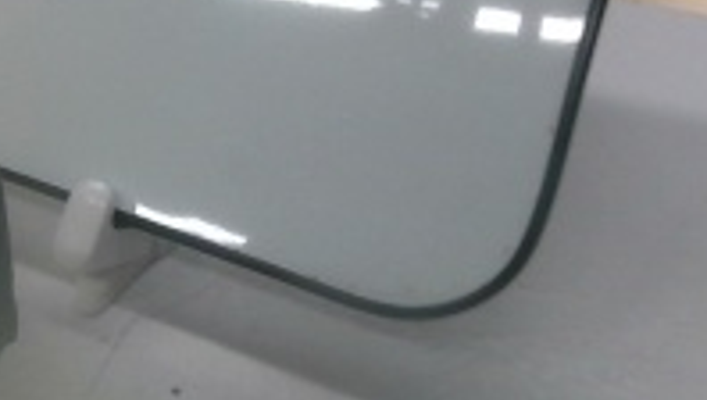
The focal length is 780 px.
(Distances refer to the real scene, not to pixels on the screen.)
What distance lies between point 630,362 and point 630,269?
36 millimetres

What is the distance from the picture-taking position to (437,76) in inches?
7.01

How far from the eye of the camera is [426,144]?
177 millimetres

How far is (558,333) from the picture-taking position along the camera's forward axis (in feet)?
0.70

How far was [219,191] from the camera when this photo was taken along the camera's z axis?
0.617 feet

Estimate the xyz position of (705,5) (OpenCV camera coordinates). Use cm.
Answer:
(17.8, -10.0, 40.2)

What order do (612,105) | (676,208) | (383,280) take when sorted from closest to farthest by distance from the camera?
(383,280) → (676,208) → (612,105)

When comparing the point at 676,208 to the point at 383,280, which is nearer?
the point at 383,280

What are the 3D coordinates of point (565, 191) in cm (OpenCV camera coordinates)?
(6.9, -0.3, 26.1)

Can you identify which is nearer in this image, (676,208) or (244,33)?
(244,33)

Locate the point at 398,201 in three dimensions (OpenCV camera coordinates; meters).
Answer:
(0.010, 0.000, 0.178)

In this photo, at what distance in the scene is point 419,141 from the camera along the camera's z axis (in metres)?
0.18

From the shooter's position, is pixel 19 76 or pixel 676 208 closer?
pixel 19 76

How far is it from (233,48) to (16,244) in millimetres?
93

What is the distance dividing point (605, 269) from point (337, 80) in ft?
0.34

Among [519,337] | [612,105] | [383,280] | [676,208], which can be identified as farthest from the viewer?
[612,105]

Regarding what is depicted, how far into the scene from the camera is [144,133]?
0.19 m

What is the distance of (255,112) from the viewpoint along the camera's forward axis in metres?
0.19

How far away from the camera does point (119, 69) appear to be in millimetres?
197

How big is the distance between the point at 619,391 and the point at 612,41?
0.626 ft

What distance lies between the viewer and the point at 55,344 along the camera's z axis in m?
0.20

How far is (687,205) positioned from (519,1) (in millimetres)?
119

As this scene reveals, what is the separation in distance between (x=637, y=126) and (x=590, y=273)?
8.6 cm
